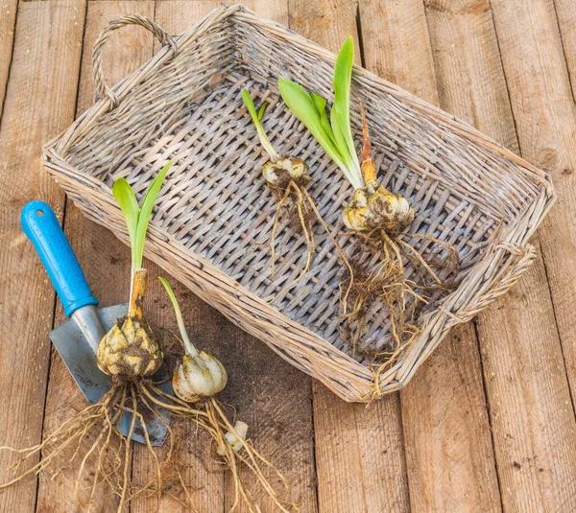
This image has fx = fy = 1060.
### Is the garden trowel small enough across to fit a 0.18 m opening?
Yes.

### Looking at this picture, how long is the garden trowel? A rough figure will do.
0.27 m or so.

### How wide does the wicker basket measure? A rough figure will do.
Around 0.31 m across.

### How big is the bulb with green shoot at (x=371, y=213) along its longest side? A rough figure will do.
That's around 0.31 m.

### Measure longest side of the wicker basket. A rough figure will do.
About 0.50 m, I think.

### Let me know the length of the green shoot at (x=338, y=120). A rough figure will do.
close to 0.15 m

